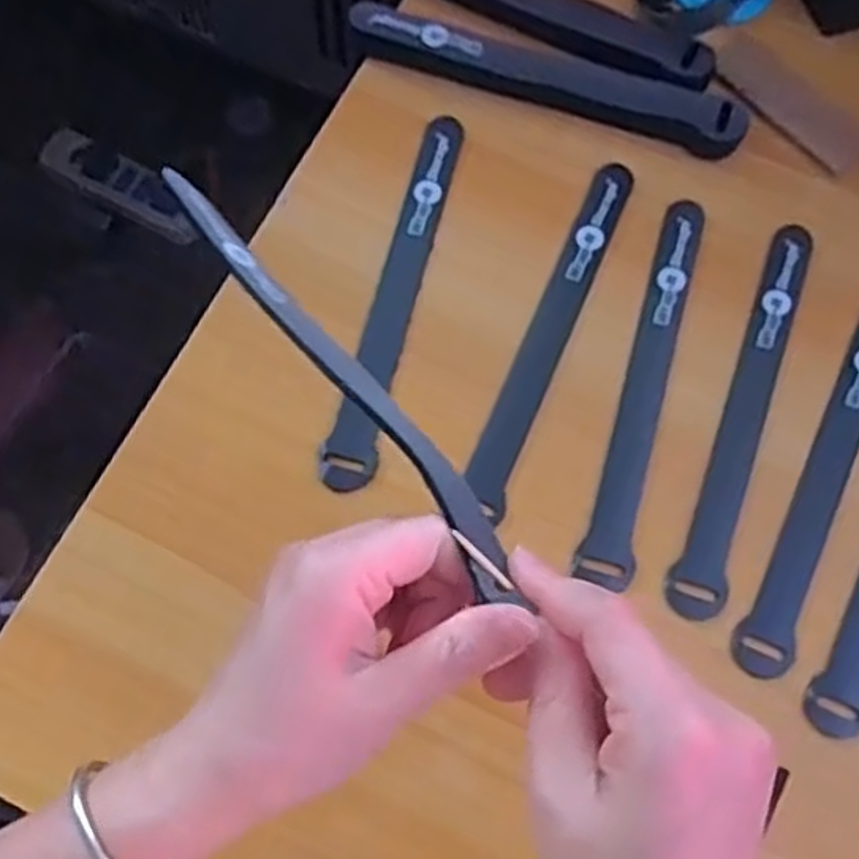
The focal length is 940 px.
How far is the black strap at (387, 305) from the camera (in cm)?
44.2
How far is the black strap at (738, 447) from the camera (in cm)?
42.8
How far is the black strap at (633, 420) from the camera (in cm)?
43.2
